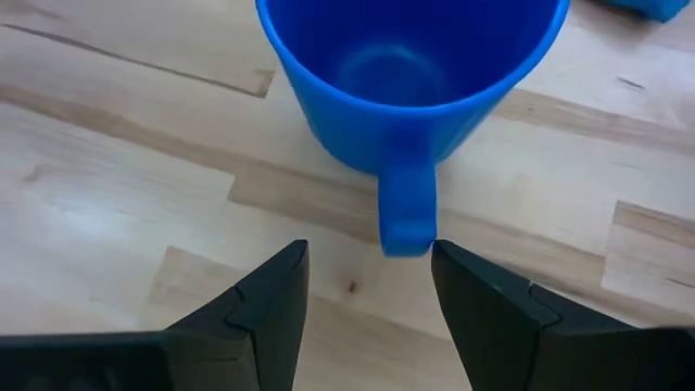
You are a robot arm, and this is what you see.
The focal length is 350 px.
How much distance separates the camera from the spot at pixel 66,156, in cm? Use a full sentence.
The camera sees the spot at pixel 66,156 at a depth of 18.9 cm.

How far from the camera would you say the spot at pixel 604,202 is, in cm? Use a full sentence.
The camera's distance to the spot at pixel 604,202 comes out to 17.1 cm.

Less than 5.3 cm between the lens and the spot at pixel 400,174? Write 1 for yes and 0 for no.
0

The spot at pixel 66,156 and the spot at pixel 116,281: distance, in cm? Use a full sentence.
Between the spot at pixel 66,156 and the spot at pixel 116,281, the distance is 7.5 cm.

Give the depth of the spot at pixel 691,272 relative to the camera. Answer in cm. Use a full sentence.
Measured from the camera, the spot at pixel 691,272 is 16.4 cm away.

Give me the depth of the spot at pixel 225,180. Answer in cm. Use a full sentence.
The spot at pixel 225,180 is at a depth of 18.2 cm.

